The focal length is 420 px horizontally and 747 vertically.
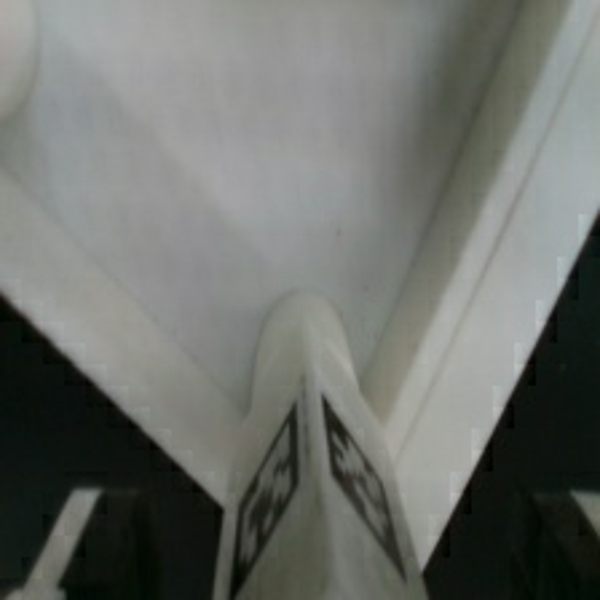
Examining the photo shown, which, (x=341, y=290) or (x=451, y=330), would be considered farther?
(x=341, y=290)

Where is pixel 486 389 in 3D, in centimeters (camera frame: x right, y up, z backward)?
(5.3, -1.5, -12.4)

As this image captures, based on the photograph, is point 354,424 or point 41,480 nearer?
point 354,424

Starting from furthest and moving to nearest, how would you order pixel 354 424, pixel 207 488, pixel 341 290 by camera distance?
pixel 341 290 → pixel 207 488 → pixel 354 424

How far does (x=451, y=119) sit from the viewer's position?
138 mm

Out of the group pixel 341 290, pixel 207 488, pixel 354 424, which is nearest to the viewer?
pixel 354 424

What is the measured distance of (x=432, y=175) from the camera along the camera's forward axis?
14.0 cm

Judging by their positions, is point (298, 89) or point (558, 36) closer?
point (558, 36)

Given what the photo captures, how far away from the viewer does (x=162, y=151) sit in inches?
5.32

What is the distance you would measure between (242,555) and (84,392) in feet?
0.306

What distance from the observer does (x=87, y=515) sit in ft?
0.246

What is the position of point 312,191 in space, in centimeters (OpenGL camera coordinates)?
(0.3, 1.9, -13.9)

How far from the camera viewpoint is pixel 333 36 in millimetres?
132

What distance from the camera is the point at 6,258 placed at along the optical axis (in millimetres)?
113

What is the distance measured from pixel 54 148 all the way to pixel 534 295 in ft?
0.479

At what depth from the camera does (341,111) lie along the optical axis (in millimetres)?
136

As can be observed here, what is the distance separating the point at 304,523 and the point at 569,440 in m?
0.139

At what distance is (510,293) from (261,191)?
0.077 metres

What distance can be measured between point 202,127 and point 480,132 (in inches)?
3.42

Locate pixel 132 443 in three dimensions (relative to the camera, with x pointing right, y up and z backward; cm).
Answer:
(-6.2, -3.0, -15.3)

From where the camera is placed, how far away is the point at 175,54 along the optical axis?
131mm

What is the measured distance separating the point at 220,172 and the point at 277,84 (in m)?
0.024

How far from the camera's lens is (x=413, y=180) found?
0.140 metres
